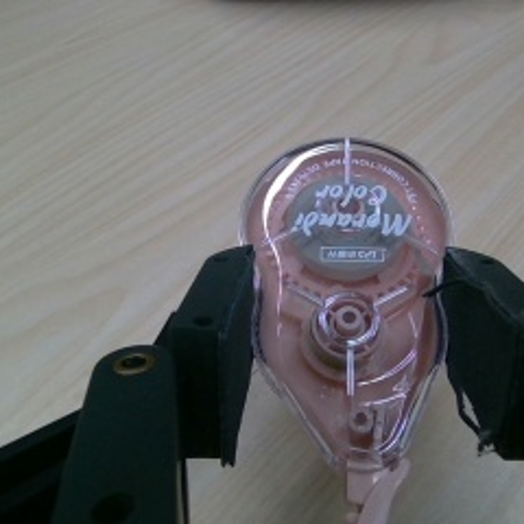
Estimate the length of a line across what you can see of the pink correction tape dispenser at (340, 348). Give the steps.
True size: about 6.6 cm
Opposite edges: (336, 465), (348, 140)
Size in the image = sqrt((348 - 336)^2 + (465 - 140)^2) = 325 px
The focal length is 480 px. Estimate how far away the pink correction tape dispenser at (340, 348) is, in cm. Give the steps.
Depth = focal length * true size / size in the image = 480 * 6.6 / 325 = 9.7 cm
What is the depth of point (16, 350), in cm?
15.8
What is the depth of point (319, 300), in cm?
9.0
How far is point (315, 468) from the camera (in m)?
0.131
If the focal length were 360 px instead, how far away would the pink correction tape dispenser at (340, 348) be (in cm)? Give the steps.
Depth = focal length * true size / size in the image = 360 * 6.6 / 325 = 7.3 cm
